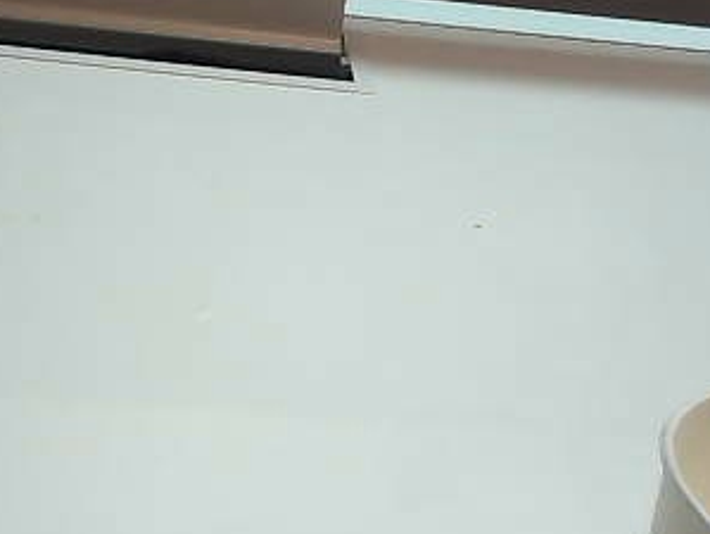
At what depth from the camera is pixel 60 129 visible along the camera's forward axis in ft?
1.823

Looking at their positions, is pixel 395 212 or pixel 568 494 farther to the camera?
pixel 395 212

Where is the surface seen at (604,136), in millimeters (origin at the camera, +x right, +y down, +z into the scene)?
(149, -78, 653)

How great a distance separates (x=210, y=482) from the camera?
1.115 feet

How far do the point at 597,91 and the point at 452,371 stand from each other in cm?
37.1

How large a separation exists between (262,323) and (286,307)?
17 mm

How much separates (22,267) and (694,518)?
29.3cm

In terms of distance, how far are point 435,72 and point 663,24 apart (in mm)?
236

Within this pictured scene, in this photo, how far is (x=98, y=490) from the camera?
0.330 m

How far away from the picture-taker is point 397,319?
1.448 ft

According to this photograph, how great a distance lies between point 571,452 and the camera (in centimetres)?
38.2

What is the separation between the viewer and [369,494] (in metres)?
0.347

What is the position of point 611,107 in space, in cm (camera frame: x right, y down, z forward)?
(16.5, -10.2, 70.2)

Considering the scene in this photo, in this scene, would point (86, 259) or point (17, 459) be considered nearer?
point (17, 459)

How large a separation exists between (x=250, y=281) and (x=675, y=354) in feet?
0.584

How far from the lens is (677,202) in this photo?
583mm

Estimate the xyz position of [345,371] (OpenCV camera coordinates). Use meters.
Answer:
(-0.004, 0.039, 0.404)

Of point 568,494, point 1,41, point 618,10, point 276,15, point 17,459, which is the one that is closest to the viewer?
point 17,459

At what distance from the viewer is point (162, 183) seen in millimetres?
517

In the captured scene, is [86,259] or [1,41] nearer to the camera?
[86,259]

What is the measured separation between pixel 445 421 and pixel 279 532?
8.6 cm

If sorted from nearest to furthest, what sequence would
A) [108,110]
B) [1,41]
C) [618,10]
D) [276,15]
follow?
[108,110] < [1,41] < [276,15] < [618,10]

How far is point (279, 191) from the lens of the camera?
0.530 meters
